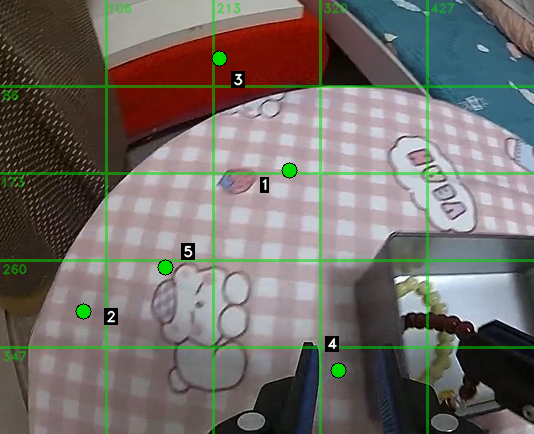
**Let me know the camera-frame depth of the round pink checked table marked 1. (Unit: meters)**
0.266 m

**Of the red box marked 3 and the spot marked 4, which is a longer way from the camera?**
The red box marked 3

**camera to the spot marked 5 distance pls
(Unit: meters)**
0.228 m

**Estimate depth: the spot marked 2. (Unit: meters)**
0.212 m

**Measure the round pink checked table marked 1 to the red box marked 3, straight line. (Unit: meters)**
0.839 m

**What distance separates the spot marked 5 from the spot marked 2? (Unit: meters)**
0.065 m

